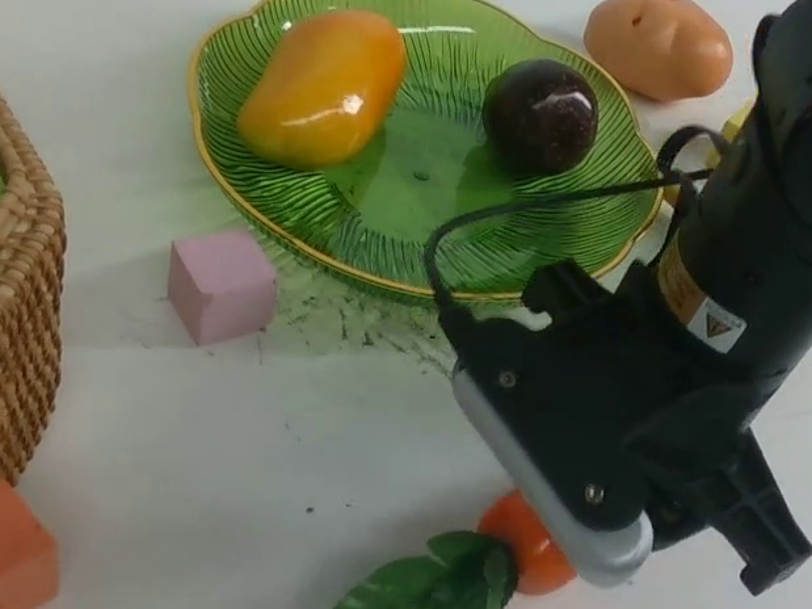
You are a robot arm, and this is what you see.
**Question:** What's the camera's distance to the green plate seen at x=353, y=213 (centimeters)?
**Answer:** 59.0

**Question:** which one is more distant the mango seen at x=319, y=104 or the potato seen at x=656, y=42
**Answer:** potato

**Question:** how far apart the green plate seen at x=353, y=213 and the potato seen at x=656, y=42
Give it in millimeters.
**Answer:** 230

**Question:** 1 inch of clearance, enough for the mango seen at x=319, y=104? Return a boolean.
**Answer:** False

